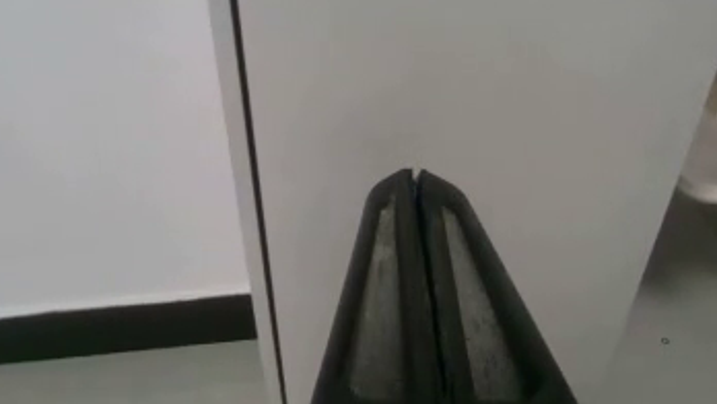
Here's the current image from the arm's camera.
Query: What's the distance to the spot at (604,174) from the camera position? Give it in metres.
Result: 0.329 metres from the camera.
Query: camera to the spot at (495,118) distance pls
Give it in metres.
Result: The depth is 0.294 metres.
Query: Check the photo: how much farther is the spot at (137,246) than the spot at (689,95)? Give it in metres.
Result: About 0.323 metres.
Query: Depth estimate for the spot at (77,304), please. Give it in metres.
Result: I'd estimate 0.660 metres.
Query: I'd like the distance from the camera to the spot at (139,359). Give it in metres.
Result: 0.691 metres, roughly.
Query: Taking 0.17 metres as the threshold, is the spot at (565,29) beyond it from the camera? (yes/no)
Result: yes
